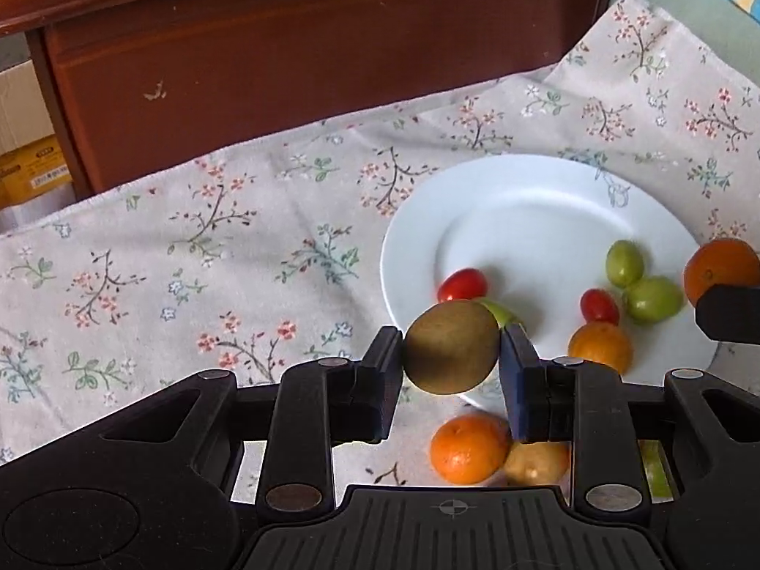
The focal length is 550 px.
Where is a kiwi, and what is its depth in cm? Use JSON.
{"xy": [452, 343], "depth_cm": 14.1}
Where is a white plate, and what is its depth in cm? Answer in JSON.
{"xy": [537, 224], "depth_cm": 35.5}
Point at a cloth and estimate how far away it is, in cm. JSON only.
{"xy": [240, 261], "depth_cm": 30.5}
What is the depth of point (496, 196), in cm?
36.5
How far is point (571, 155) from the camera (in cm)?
41.8
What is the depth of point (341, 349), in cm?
27.3
